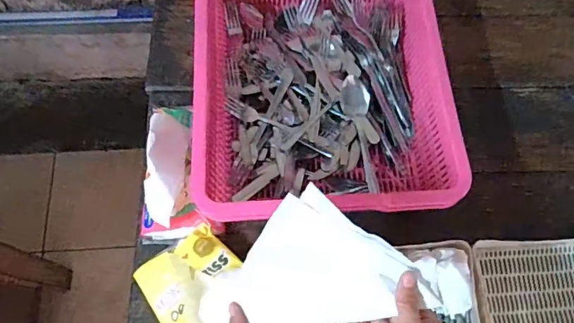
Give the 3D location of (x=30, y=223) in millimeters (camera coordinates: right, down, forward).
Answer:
(-766, 187, 1438)

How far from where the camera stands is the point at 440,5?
0.742 meters

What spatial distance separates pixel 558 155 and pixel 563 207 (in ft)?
0.241

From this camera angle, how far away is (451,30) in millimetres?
727

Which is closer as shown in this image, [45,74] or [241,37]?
[241,37]

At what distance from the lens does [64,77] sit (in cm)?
149.6

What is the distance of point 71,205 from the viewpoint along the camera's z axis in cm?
147.2

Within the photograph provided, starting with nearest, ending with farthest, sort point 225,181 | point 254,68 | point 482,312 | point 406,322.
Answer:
point 406,322 → point 482,312 → point 225,181 → point 254,68

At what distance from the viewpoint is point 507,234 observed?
24.74 inches

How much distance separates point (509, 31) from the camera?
2.353ft

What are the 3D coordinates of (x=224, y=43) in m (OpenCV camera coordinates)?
(-0.088, -0.170, 0.684)

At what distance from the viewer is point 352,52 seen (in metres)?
0.649

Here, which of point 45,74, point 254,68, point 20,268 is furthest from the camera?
point 45,74

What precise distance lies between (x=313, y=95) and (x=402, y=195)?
19.4 cm

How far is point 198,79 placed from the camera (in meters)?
0.561

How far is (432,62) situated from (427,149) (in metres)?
0.109

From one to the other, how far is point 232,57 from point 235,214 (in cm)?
25.6

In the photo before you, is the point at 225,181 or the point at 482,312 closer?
the point at 482,312

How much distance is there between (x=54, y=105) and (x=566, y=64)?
1.455 metres

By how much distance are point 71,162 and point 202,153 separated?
1063 millimetres

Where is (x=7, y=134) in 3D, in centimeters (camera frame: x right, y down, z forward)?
(-91.3, -8.6, 158.2)

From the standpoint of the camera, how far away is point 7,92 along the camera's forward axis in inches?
59.18

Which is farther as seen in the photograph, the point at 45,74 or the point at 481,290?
the point at 45,74
